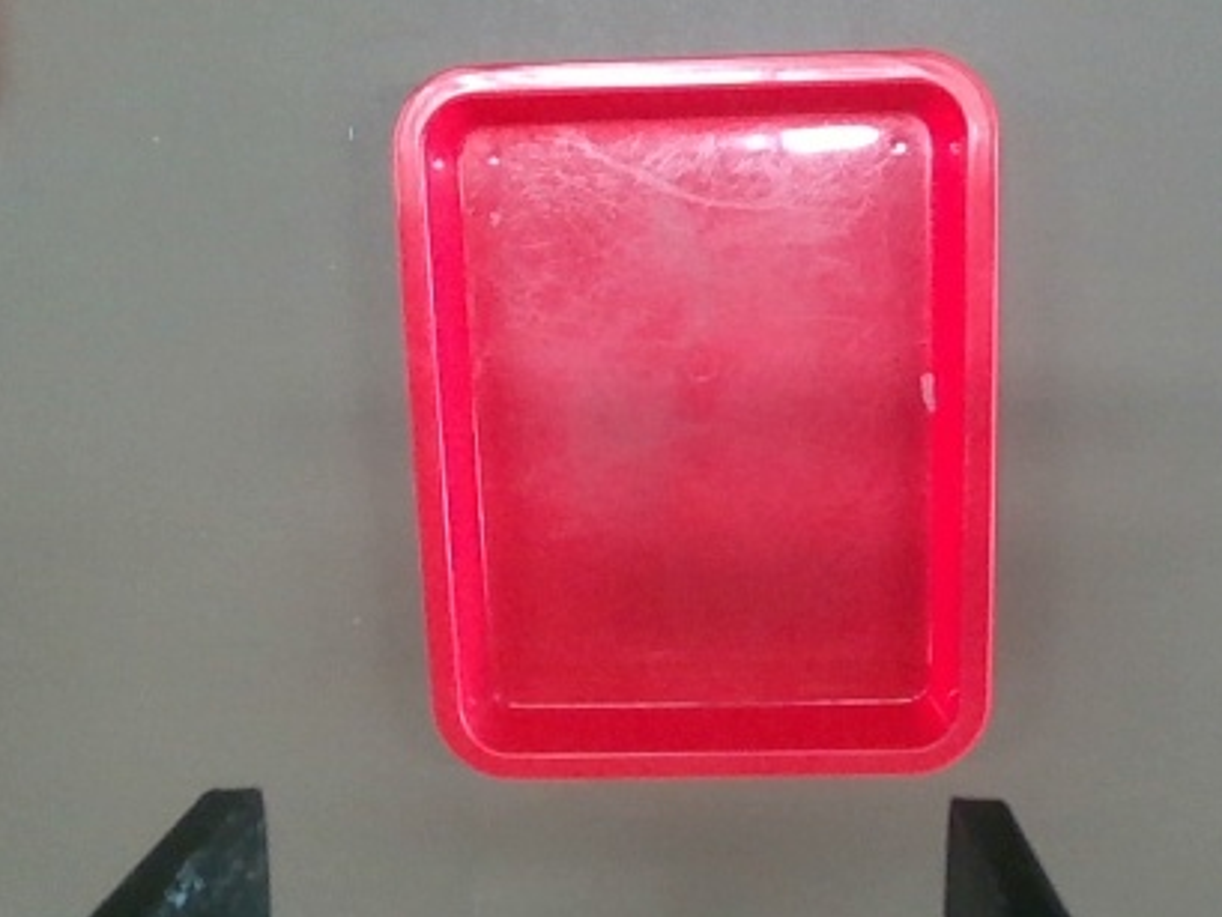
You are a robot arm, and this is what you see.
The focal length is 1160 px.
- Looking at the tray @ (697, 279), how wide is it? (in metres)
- 0.265 metres
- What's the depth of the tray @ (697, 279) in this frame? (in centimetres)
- 54.5 centimetres
